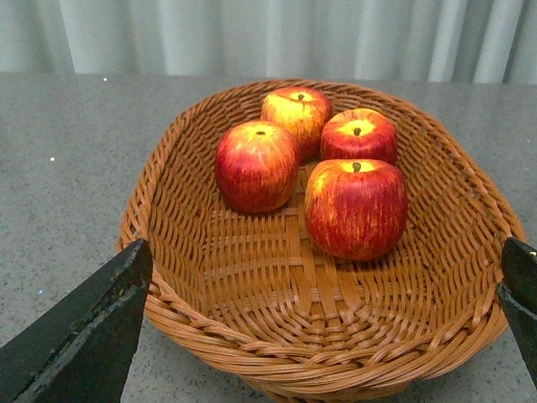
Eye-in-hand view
Q1. What is the Euclidean distance from the gripper fingertips to the apple basket at (x=314, y=327) in inches?
A1. 7

